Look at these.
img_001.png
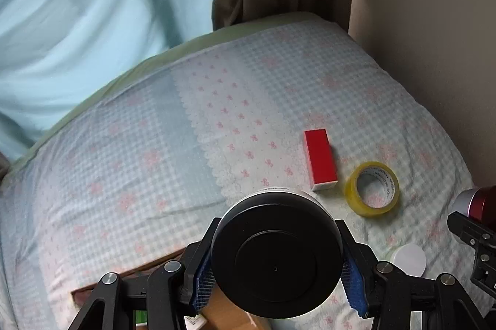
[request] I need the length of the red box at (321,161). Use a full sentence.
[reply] Taking its longest dimension, the red box at (321,161) measures about 109 millimeters.
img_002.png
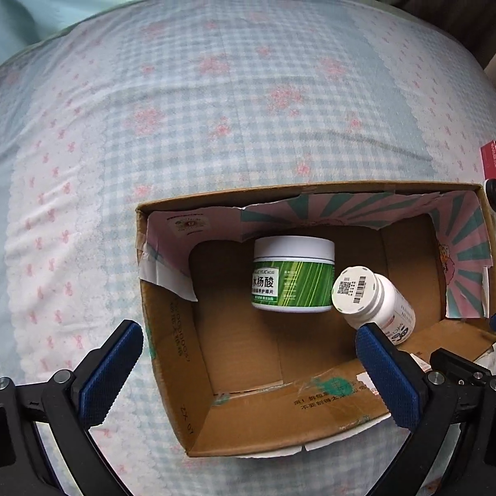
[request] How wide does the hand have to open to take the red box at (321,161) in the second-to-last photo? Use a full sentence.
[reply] The true width of the red box at (321,161) in the second-to-last photo is 48 millimeters.
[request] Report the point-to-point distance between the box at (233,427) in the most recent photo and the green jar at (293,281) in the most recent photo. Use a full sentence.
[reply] Measured in 3D, the distance from the box at (233,427) in the most recent photo to the green jar at (293,281) in the most recent photo is 121 millimeters.
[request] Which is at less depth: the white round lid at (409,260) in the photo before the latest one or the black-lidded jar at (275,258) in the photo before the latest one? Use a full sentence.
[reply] Comparing how far the white round lid at (409,260) in the photo before the latest one and the black-lidded jar at (275,258) in the photo before the latest one are from the camera, the nearer is the black-lidded jar.
